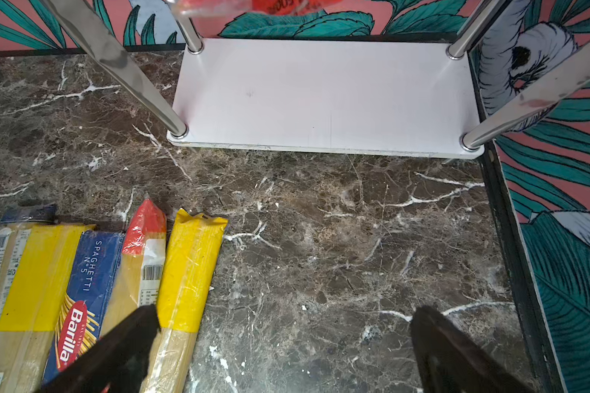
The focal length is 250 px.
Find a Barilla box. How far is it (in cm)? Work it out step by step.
Location: (96, 262)
Opposite edges: (63, 302), (104, 314)
Size in pixels = sqrt((104 - 63)^2 + (314 - 302)^2) = 43 px
Real size: about 6.3 cm
Distance = focal length * real size / size in pixels = 250 * 6.3 / 43 = 36.6 cm
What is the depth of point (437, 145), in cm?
39.0
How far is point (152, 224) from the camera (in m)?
0.381
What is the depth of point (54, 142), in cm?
49.4
